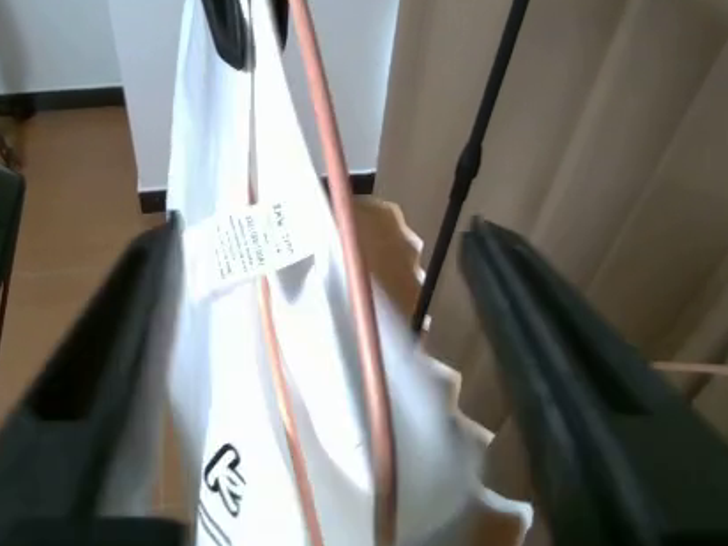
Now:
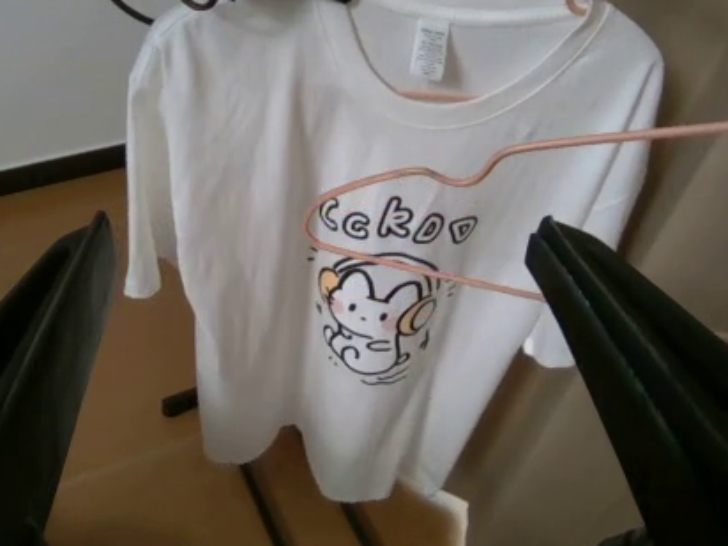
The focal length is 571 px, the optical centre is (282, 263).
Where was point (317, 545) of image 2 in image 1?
out of view
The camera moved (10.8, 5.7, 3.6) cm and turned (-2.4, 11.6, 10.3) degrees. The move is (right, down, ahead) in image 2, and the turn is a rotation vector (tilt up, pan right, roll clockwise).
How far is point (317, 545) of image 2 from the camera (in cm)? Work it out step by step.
In image 1: out of view, so can't triangulate
Depth by eye ≈ 111.6 cm
